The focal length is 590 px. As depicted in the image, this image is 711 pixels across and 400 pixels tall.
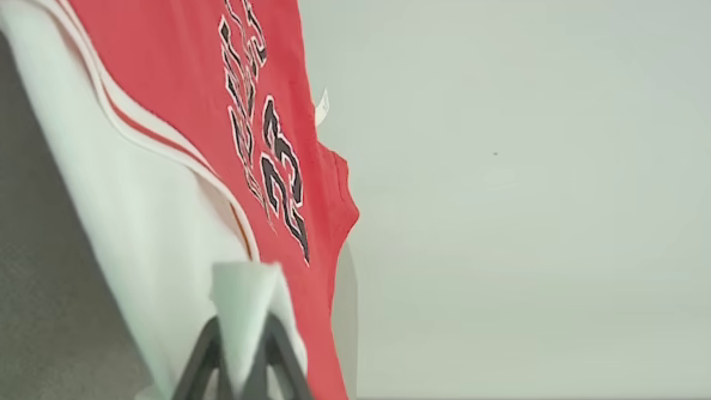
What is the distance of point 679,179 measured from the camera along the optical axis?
89.2cm

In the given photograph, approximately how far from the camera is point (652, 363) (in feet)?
3.943

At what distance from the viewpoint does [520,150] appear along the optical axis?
0.854m

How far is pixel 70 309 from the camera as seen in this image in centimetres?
22.3

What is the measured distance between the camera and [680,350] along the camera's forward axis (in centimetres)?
116.8

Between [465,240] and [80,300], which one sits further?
[465,240]

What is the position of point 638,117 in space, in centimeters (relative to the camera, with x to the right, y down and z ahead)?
(34.0, -9.4, 82.2)

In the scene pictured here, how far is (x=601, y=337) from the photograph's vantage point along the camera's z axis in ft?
3.730

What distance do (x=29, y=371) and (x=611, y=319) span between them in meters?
1.076

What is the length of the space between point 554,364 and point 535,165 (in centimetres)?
52.0

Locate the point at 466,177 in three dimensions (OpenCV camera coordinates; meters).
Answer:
(0.151, -0.027, 0.886)

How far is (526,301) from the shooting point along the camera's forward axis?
3.508 feet

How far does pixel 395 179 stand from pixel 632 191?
0.321 metres

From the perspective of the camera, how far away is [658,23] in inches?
29.04

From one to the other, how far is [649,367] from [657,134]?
577 mm

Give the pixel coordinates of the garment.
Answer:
[195, 62]

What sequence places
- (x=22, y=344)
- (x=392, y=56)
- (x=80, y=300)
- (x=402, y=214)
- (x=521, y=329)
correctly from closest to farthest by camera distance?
(x=22, y=344) → (x=80, y=300) → (x=392, y=56) → (x=402, y=214) → (x=521, y=329)

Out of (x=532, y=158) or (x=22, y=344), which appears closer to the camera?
(x=22, y=344)
